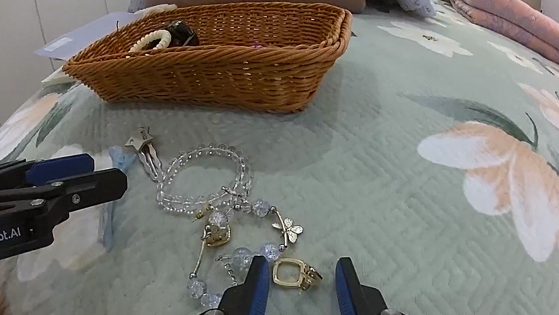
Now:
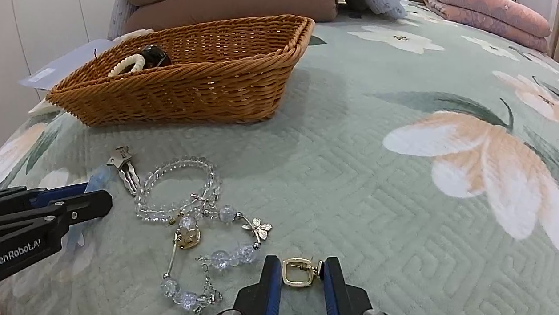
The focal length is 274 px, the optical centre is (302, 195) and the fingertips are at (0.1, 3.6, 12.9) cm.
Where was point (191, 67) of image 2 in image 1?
[226, 51]
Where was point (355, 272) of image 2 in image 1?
[389, 282]
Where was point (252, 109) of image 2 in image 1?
[286, 100]
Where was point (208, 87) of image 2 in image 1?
[243, 73]
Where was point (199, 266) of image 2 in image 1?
[224, 265]
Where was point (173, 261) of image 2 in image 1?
[200, 260]
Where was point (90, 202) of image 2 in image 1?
[97, 183]
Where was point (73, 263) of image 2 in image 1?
[87, 250]
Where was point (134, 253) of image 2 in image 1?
[156, 247]
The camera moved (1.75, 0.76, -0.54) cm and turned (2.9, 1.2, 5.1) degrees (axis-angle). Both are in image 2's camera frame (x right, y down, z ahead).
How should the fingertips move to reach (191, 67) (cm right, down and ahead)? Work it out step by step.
In image 1: (226, 51)
Lens distortion: too large to triangulate
Depth ≈ 16.1 cm
Right of the camera ≈ -7.6 cm
Down from the camera ≈ -8.7 cm
From the fingertips = (right, down, depth) - fingertips = (-7.6, -8.7, 16.1) - (0.1, 3.6, 12.9) = (-7.7, -12.3, 3.2) cm
Is that point where the fingertips would close? no
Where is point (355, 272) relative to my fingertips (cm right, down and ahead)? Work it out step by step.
In image 1: (389, 282)
Lens distortion: too large to triangulate
Depth ≈ 12.9 cm
Right of the camera ≈ 2.6 cm
Down from the camera ≈ 3.8 cm
From the fingertips = (right, down, depth) - fingertips = (2.6, 3.8, 12.9) - (0.1, 3.6, 12.9) = (2.5, 0.2, 0.0) cm
Is that point where the fingertips would close? maybe
